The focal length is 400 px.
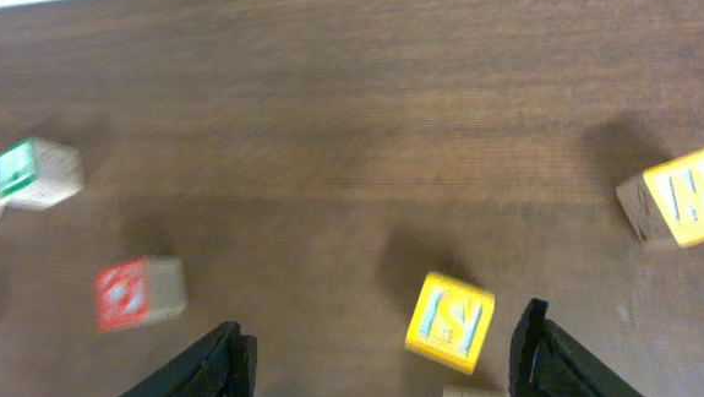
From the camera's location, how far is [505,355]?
0.184 meters

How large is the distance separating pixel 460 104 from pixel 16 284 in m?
0.305

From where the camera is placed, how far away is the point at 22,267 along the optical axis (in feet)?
0.876

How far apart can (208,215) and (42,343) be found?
0.452ft

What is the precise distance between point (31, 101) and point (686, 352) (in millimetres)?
420

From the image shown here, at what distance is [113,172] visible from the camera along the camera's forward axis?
0.261 m

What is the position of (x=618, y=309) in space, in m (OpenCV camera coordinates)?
(0.121, 0.050, 0.175)

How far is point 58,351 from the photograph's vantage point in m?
0.248

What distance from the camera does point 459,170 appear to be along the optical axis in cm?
20.4

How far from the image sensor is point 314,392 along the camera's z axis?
8.03 inches

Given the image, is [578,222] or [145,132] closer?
[578,222]

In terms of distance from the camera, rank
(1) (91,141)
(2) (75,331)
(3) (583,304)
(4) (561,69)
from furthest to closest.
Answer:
(1) (91,141), (2) (75,331), (4) (561,69), (3) (583,304)

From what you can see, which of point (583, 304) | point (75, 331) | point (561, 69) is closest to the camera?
point (583, 304)

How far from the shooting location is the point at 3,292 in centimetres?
26.8

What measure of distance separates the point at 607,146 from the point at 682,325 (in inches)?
3.37

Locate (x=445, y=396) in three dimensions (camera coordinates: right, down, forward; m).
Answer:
(0.043, 0.090, 0.179)

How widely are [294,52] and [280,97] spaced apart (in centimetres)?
3.0

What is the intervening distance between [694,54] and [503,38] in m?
0.088

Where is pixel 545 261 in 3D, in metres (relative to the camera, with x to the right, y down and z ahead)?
(0.092, 0.030, 0.187)

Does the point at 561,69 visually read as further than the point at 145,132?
No

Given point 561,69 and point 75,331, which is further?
point 75,331

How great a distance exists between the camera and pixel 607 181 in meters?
0.186

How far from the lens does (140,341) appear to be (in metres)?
0.235
